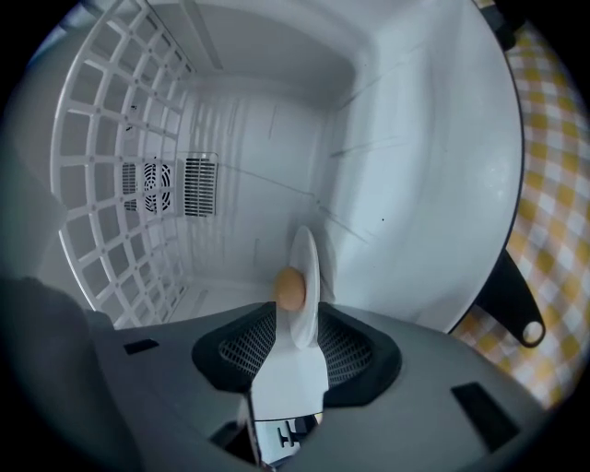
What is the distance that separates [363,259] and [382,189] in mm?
48

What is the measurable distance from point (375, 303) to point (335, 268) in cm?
5.0

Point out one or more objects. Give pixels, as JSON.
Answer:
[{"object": "egg", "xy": [289, 288]}, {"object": "wire shelf", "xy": [101, 167]}, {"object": "plate", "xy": [306, 267]}]

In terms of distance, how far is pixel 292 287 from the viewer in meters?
0.14

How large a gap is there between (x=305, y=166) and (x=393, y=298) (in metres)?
0.19

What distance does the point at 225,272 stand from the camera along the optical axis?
239 millimetres

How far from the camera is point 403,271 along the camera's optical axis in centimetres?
6.0

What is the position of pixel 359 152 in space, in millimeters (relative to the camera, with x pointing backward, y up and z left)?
(-99, 69, -52)

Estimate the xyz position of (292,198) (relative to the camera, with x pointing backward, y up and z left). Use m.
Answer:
(-0.209, 0.058, 0.004)

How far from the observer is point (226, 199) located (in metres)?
0.20

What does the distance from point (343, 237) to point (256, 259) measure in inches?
6.69

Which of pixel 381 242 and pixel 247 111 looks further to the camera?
pixel 247 111

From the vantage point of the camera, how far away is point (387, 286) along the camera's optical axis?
0.07 m

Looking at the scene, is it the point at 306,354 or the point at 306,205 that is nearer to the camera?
the point at 306,354

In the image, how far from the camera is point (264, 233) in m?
0.22

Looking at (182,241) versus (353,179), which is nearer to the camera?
(353,179)

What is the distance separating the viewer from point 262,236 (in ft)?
0.74

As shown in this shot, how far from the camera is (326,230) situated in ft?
0.48
